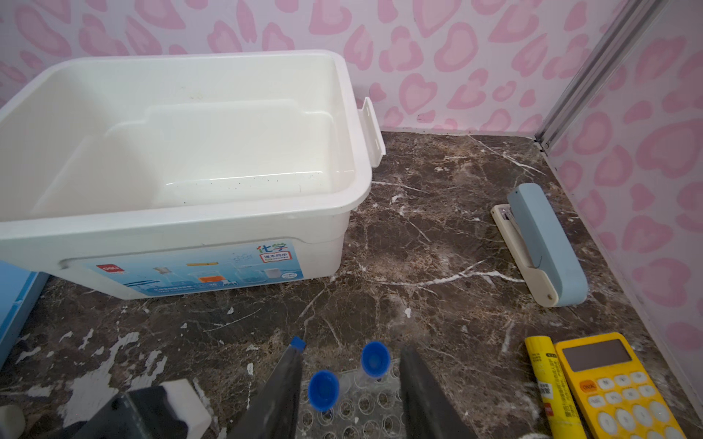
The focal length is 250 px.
Should the hand be moved left or right to match up with the bin seen at column 186, row 171?
Answer: left
How much approach distance remains between the fingertips and the bin seen at column 186, row 171, in centimetres?
Answer: around 31.9 centimetres
